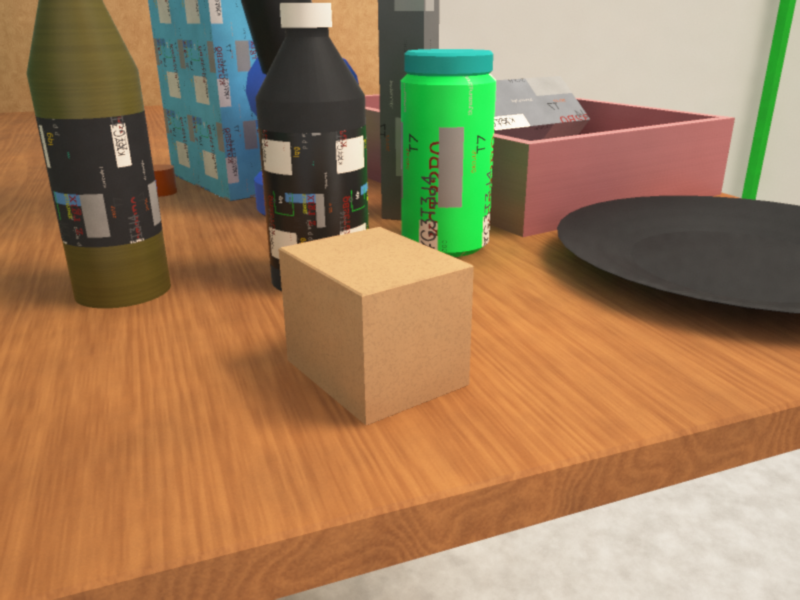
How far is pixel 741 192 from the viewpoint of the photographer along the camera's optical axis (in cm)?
274.2

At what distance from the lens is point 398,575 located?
1.359m

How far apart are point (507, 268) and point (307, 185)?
15.9cm

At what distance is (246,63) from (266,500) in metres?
0.487

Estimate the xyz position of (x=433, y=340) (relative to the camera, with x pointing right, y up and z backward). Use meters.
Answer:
(0.015, -0.018, -0.302)

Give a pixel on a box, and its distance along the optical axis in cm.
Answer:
[377, 320], 27.9 cm

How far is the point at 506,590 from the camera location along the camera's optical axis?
1322mm

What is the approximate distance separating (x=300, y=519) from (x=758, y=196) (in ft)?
9.642

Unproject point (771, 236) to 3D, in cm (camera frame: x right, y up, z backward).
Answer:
(29.3, 5.0, -52.7)

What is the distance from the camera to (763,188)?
2.703 metres

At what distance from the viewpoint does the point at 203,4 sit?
0.597m

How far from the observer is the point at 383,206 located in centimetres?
59.1

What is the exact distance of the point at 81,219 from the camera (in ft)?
1.294

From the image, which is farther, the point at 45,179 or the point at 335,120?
the point at 45,179

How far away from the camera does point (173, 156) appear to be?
0.752 m

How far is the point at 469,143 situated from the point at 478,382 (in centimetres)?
20.1

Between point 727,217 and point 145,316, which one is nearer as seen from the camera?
point 145,316

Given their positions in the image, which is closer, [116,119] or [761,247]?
[116,119]
